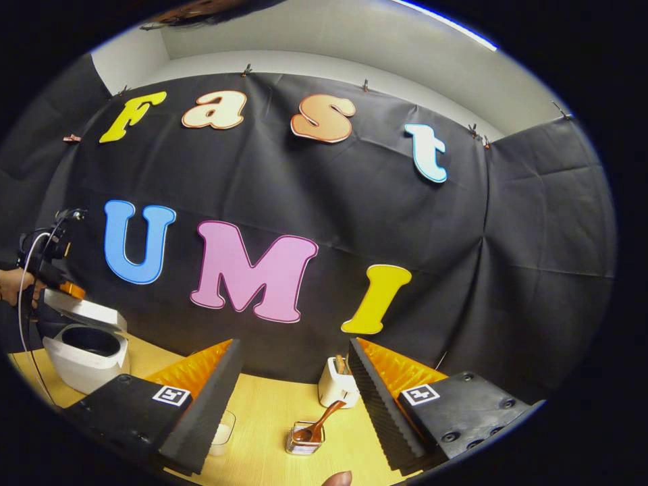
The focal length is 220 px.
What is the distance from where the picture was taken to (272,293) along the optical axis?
622 millimetres

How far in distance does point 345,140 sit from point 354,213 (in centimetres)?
29.3

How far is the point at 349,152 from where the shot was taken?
0.661 metres

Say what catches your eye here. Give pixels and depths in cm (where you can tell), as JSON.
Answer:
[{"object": "wooden spoon", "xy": [322, 417]}, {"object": "wire chopstick holder", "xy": [304, 439]}, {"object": "wooden table", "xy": [268, 418]}, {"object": "white rice cooker", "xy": [87, 354]}, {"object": "small white toaster", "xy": [336, 385], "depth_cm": 52.5}]

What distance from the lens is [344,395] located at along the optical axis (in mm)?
509

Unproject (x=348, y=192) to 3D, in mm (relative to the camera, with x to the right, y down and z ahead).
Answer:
(80, -179, 654)

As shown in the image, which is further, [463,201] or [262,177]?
[463,201]

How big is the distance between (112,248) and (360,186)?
2.895 ft

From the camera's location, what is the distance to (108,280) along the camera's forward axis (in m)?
0.470

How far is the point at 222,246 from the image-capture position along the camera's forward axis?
0.574 metres

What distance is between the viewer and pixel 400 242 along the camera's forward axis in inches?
27.13

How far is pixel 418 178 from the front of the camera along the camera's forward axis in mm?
703

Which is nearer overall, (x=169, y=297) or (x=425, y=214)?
(x=169, y=297)

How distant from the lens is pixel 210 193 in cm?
56.4

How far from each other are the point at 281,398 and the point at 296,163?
0.902m

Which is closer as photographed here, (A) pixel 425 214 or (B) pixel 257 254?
(B) pixel 257 254

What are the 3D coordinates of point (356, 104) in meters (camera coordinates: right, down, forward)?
(0.160, -0.627, 0.698)

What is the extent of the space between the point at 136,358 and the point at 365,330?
0.892 m
